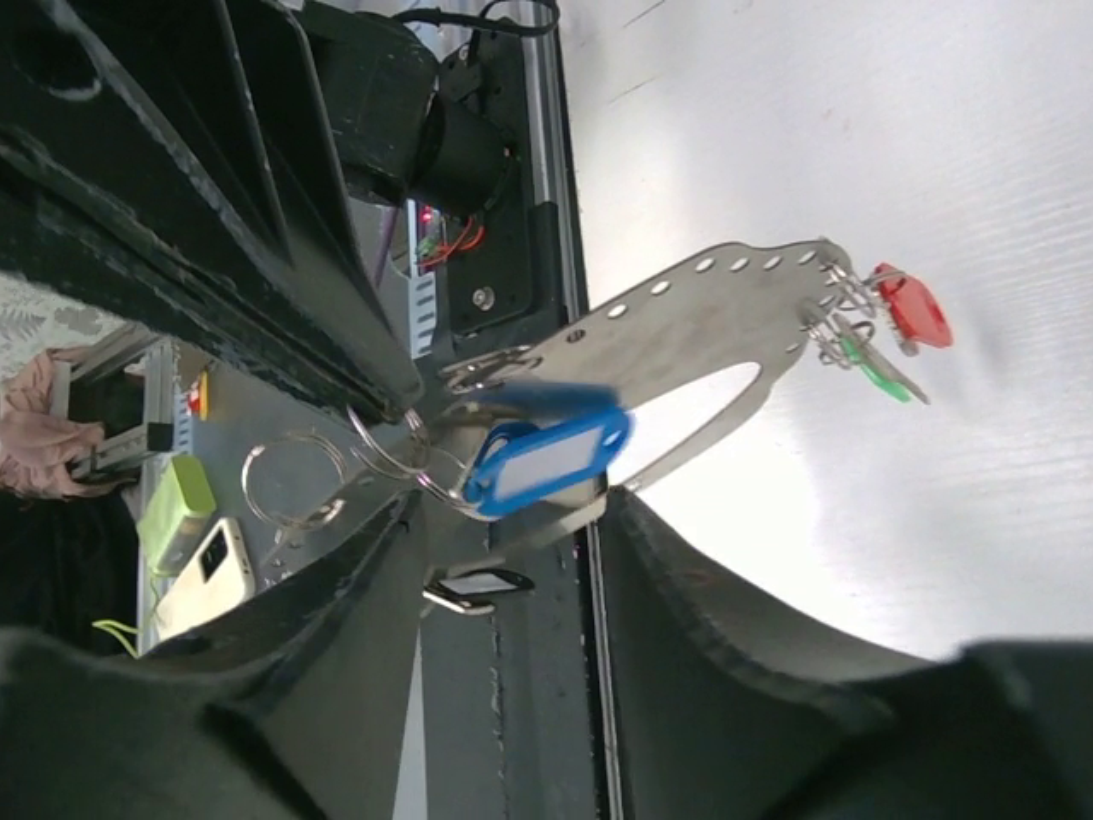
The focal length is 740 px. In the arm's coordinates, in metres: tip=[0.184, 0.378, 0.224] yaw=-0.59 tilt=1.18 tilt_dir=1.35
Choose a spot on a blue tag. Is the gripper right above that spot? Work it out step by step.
Blue tag: at (537, 460)
Going straight down, the gripper lands at: (851, 521)
Gap right in the image ≈ -0.006 m
Gap up in the image ≈ 0.011 m
Image right, in the arm's axes = (cos(yaw), sin(yaw)) = (cos(-0.59), sin(-0.59)) = (0.831, -0.556)
Image up, in the arm's axes = (-sin(yaw), cos(yaw)) = (0.556, 0.831)
Move = gap right × image right + gap up × image up = -0.006 × (0.831, -0.556) + 0.011 × (0.556, 0.831) = (0.001, 0.012) m
New position = tip + move = (0.184, 0.378) + (0.001, 0.012) = (0.185, 0.390) m
Length of the move = √(0.001² + 0.012²) = 0.012 m
Lined up (within 0.02 m)? 0.012 < 0.02, so yes
